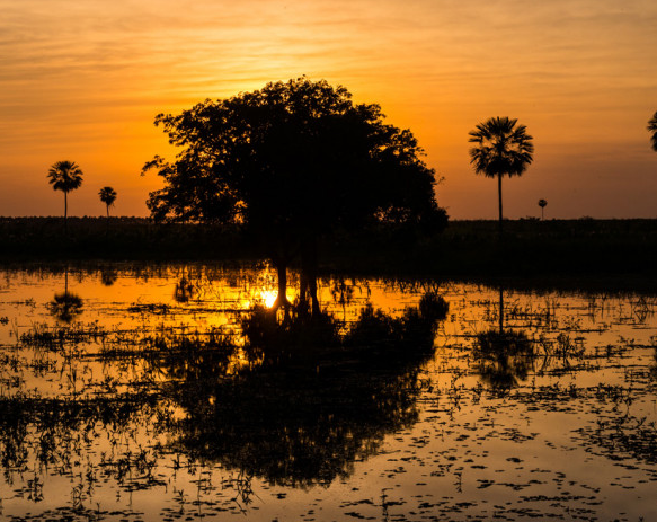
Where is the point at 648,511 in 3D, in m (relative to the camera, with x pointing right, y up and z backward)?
(4.13, -3.23, -12.14)

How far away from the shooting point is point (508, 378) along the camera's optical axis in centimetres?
2239

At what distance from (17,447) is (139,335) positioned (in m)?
15.5

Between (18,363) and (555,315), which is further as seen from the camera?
(555,315)

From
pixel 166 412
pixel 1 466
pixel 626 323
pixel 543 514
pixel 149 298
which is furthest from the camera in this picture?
pixel 149 298

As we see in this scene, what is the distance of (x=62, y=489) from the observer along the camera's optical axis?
43.3ft

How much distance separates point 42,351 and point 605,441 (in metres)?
16.9

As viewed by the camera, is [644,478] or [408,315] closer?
[644,478]

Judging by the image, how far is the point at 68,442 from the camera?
15.7m

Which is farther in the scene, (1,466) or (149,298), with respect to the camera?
(149,298)

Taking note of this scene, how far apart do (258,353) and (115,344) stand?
4.74 metres

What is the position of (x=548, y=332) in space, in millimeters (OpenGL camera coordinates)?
(7447, -2404, -31722)

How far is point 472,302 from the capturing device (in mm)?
43943

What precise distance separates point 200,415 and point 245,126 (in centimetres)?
3084

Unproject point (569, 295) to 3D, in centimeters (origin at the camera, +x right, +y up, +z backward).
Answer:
(1218, -176, -4726)

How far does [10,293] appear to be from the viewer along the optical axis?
158ft

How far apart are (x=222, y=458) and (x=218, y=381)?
23.4 ft

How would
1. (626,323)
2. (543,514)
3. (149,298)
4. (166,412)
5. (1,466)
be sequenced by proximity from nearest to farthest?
1. (543,514)
2. (1,466)
3. (166,412)
4. (626,323)
5. (149,298)

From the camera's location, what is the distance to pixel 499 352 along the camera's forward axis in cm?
2688

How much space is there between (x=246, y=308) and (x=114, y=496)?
1133 inches

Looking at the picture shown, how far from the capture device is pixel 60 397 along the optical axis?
65.2 ft

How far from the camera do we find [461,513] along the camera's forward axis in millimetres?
12090

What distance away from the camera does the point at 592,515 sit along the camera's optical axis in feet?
39.3
